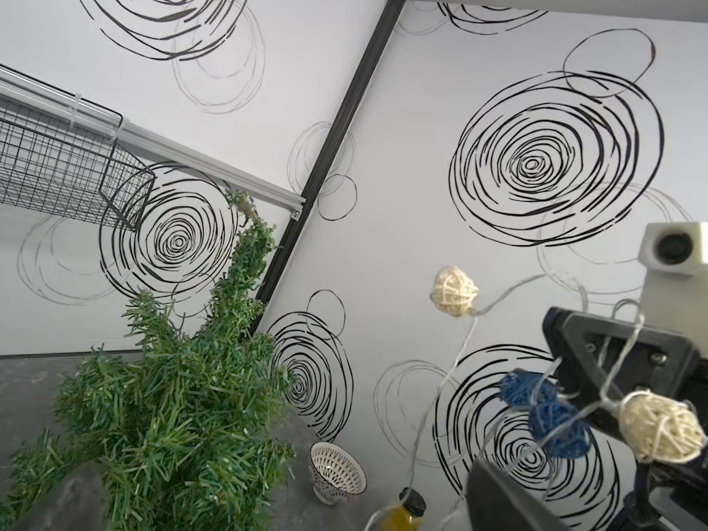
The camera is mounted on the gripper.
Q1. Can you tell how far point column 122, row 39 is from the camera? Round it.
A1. About 55 cm.

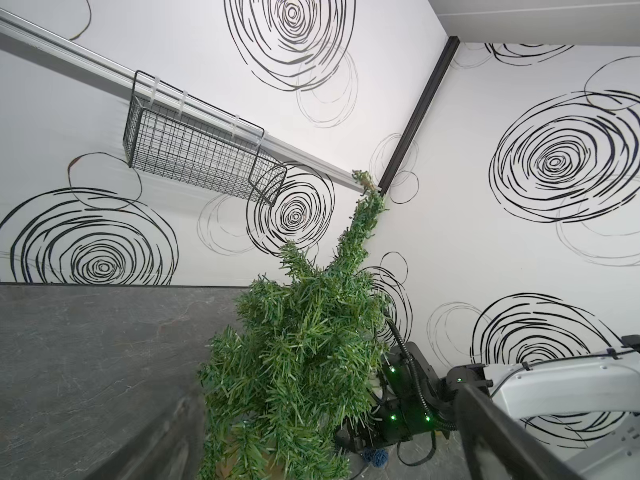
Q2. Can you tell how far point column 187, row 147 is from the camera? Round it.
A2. About 60 cm.

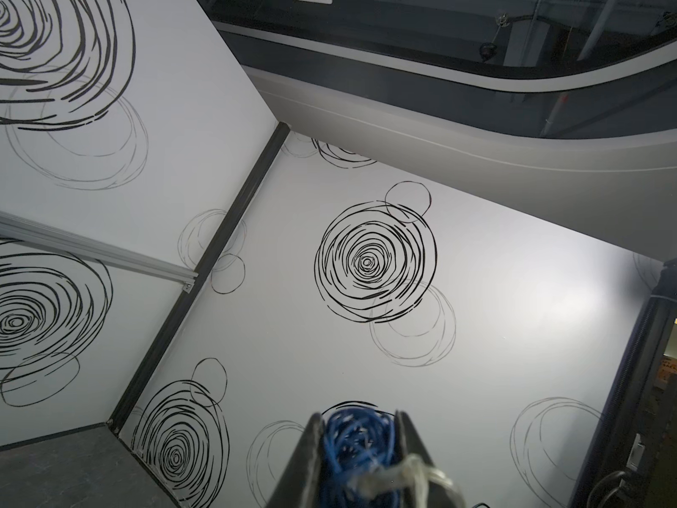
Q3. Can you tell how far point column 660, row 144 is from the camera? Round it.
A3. About 140 cm.

